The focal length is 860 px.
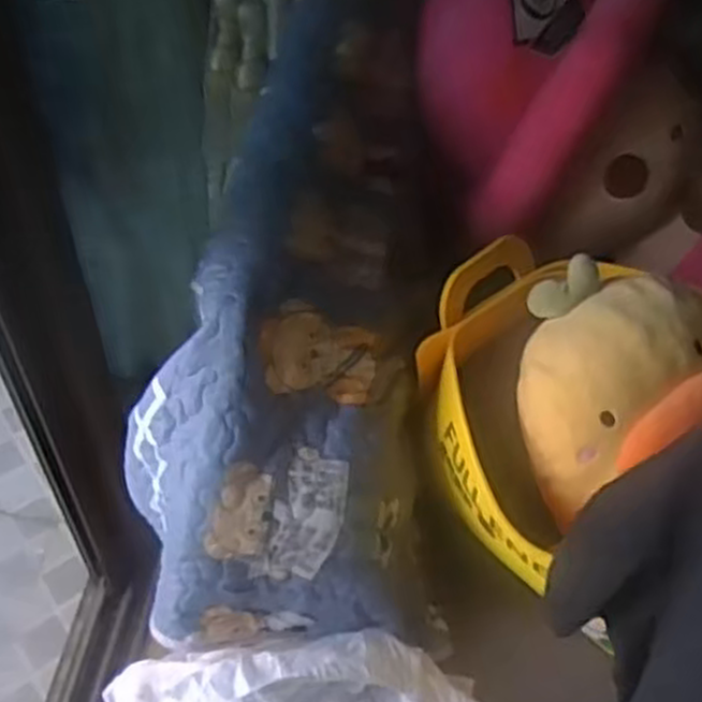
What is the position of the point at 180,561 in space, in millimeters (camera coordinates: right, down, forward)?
(-160, 199, 808)

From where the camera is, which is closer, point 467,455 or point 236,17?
point 467,455

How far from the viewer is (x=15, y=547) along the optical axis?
1407 millimetres

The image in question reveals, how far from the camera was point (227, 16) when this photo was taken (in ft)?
3.96

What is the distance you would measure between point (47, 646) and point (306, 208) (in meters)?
0.82

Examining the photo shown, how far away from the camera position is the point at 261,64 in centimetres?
122.3

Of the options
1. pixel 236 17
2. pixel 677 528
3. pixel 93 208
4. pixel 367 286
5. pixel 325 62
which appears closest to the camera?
pixel 677 528

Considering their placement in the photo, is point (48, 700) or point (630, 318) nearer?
point (630, 318)

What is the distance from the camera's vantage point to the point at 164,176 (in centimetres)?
146.2

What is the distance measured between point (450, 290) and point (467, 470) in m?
0.20

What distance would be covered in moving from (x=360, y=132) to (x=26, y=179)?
41.5cm

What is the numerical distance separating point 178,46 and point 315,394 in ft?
2.47

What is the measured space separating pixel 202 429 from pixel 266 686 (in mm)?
246

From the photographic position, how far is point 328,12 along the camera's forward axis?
1037 mm

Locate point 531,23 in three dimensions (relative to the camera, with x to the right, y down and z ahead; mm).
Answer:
(226, -410, 1079)

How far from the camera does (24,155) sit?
781mm

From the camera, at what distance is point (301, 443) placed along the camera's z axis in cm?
82.5

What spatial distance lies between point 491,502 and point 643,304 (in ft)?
0.81

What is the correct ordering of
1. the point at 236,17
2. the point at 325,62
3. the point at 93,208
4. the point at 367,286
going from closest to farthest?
the point at 367,286 < the point at 325,62 < the point at 236,17 < the point at 93,208

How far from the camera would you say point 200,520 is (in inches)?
31.30

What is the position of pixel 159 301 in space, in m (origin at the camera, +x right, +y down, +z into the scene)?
(-0.348, -0.090, 1.554)

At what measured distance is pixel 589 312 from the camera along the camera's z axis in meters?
0.85
